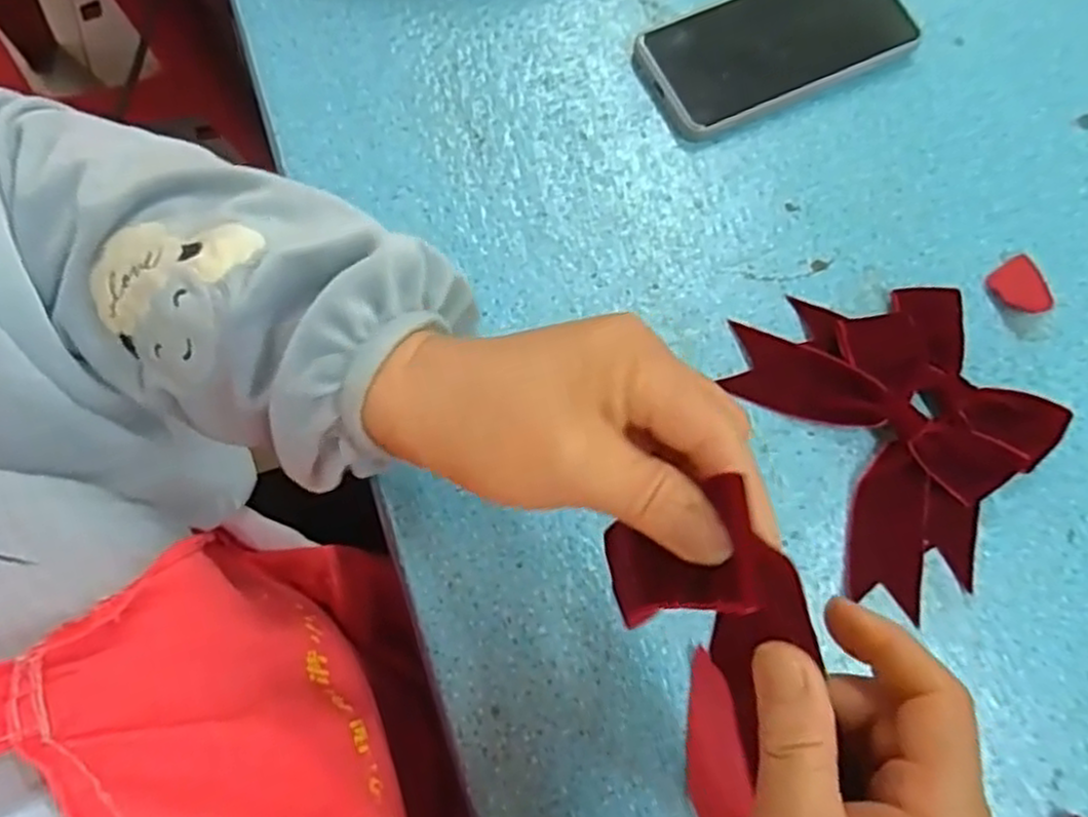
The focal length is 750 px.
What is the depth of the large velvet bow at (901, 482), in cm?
38.6
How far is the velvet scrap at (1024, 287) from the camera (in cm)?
42.1
